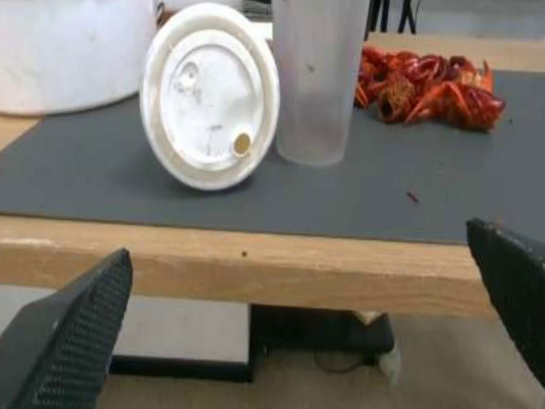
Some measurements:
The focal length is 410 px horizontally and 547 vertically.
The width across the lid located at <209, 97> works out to 9 centimetres.
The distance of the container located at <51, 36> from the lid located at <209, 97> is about 18 centimetres.
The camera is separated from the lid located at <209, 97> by 25 centimetres.
